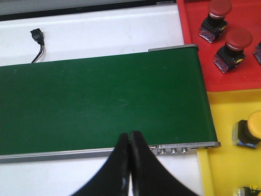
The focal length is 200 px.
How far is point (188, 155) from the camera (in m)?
0.320
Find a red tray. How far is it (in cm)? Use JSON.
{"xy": [218, 78], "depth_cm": 36.7}
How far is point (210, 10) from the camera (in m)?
0.342
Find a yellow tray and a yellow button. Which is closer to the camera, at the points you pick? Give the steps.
Yellow tray: pixel (232, 139), depth: about 31.8 cm
Yellow button: pixel (255, 124), depth: about 25.4 cm
Comparison: 25.4 < 31.8
Closer: yellow button
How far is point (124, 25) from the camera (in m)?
0.448
